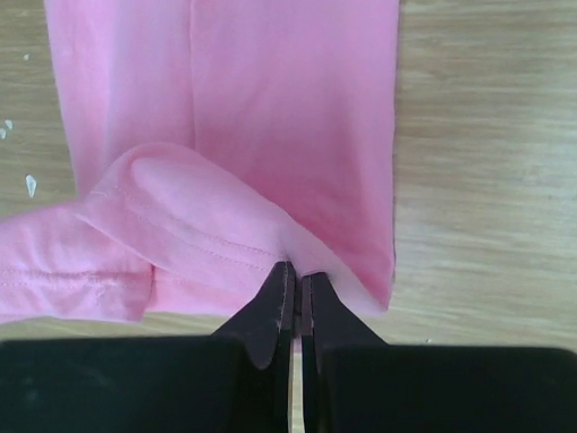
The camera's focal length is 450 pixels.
If you measured straight from the spot at <99, 235> to the spot at <252, 41> with a ruler, what would you get (centimeters)? Return JSON. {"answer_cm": 12.8}
What distance separates the spot at <287, 295> from the spot at <302, 312> (centimeters)? Return JSON. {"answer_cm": 1.0}
At what distance from the camera does the spot at <287, 295> appear (centimeters)? Return JSON. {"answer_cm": 10.9}
Which is closer to the camera if you compare the spot at <302, 312> and the spot at <99, 235>? Return JSON. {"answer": "spot at <302, 312>"}
What's the spatial distance between the spot at <281, 56> and the spot at <25, 294> (centimeters)? Return JSON. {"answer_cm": 17.0}
Compute the depth of the spot at <25, 294> in camera coordinates. Use centimeters. Return JSON. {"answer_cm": 20.4}
